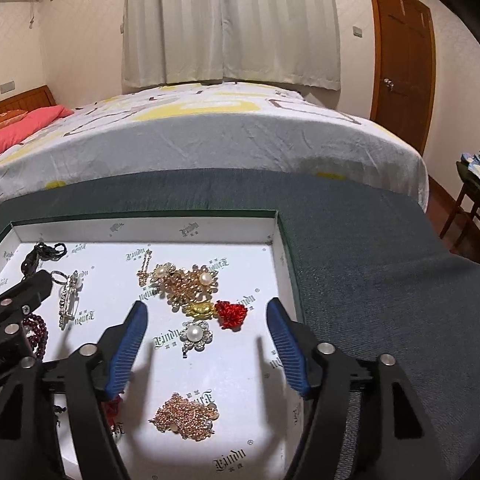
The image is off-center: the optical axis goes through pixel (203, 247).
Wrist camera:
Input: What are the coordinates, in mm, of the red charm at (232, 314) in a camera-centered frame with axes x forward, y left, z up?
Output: 146, -16, -44
